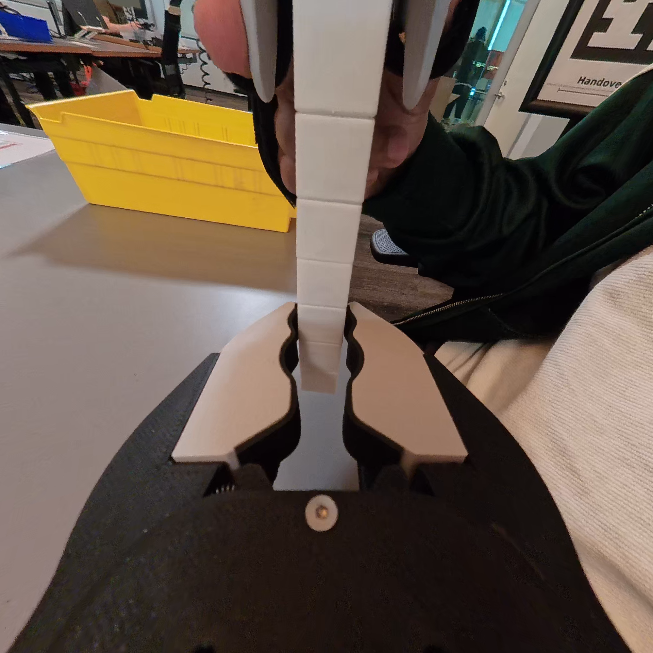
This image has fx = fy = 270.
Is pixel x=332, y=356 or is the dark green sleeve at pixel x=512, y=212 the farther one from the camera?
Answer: The dark green sleeve at pixel x=512, y=212
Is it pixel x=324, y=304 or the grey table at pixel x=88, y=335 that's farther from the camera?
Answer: The grey table at pixel x=88, y=335
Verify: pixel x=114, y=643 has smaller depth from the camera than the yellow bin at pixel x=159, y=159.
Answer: Yep
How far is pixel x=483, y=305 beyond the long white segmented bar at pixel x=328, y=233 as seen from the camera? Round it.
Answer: About 7 inches
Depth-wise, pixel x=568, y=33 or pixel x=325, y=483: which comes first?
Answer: Pixel x=325, y=483
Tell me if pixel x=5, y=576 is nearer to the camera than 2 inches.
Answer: Nope
